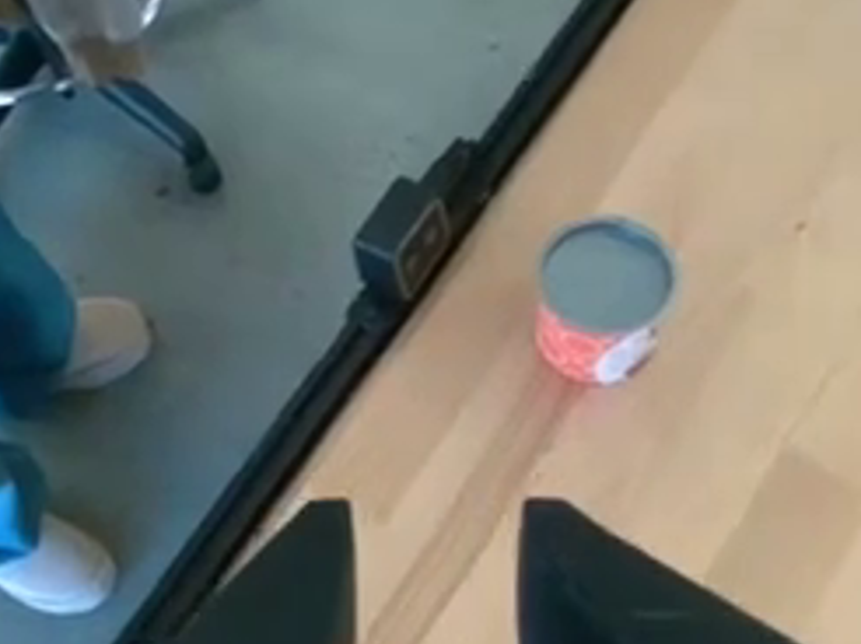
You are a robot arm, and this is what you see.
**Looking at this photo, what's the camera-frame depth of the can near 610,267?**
53.7 centimeters

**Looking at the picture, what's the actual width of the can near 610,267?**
6.0 centimeters

